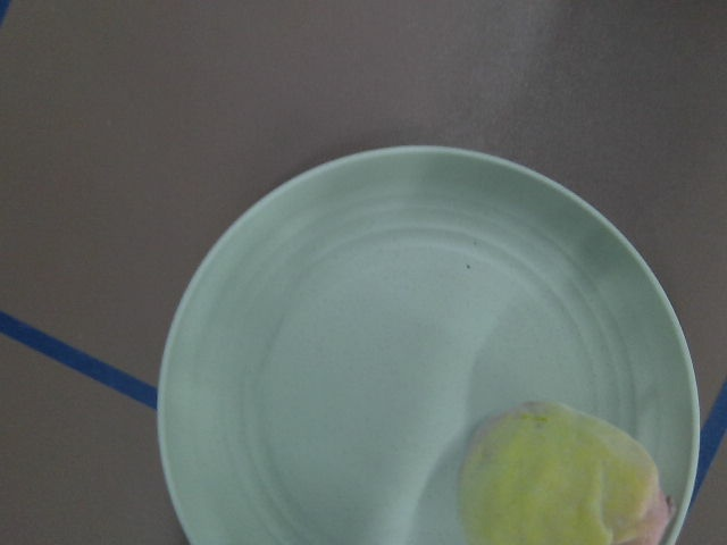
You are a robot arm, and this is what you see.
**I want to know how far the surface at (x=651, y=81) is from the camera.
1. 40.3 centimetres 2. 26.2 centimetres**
2.

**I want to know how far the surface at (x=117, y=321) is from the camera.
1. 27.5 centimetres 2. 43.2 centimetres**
1.

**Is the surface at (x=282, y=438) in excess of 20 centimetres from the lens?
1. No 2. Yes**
2.

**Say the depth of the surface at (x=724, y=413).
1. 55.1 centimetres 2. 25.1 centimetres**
2.

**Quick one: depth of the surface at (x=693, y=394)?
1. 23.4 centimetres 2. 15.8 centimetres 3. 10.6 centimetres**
1.

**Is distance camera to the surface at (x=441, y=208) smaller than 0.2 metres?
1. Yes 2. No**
2.

